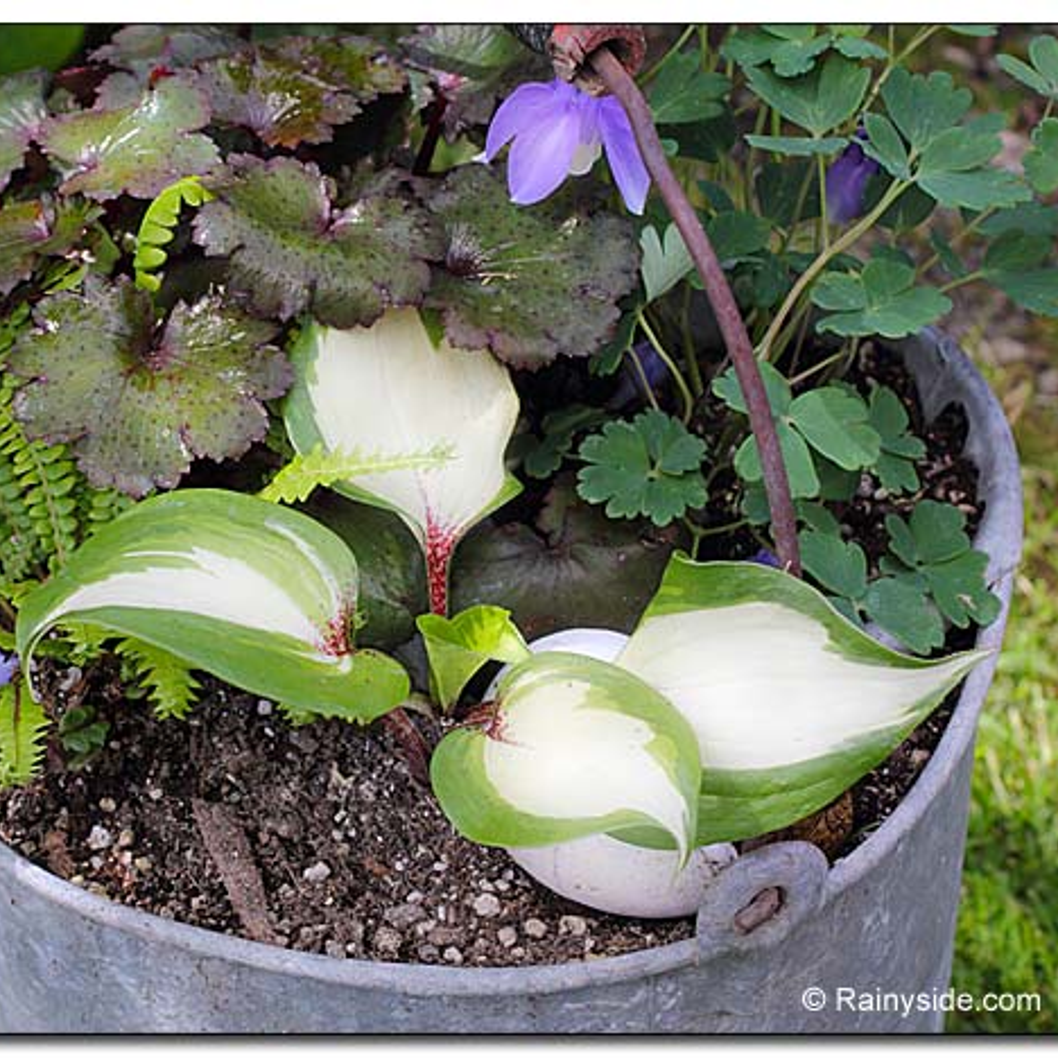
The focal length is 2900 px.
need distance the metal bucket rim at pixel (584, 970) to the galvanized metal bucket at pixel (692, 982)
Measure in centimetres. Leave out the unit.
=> 3.9
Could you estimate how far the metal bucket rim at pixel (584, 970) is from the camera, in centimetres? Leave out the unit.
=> 72.2
